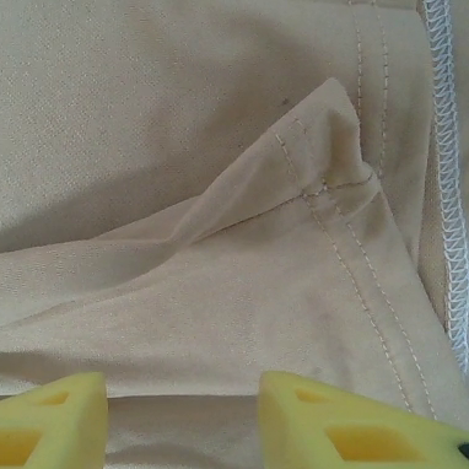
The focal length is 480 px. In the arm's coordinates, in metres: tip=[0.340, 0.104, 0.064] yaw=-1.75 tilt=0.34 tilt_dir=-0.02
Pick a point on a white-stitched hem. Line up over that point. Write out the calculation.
White-stitched hem: at (449, 165)
Where the gripper would land: (189, 314)
Error right in the image ≈ 0.072 m
Error up in the image ≈ 0.042 m
Image right, in the arm's axes = (cos(yaw), sin(yaw)) = (cos(-1.75), sin(-1.75)) = (-0.178, -0.984)
Image up, in the arm's axes = (-sin(yaw), cos(yaw)) = (0.984, -0.178)
Move = error right · image right + error up · image up = 0.072 · (-0.178, -0.984) + 0.042 · (0.984, -0.178) = (0.029, -0.078) m
New position = tip + move = (0.340, 0.104) + (0.029, -0.078) = (0.369, 0.026) m
Length of the move = √(0.029² + (-0.078)²) = 0.083 m
Already lined up (within 0.02 m)? 0.083 ≥ 0.02, so no
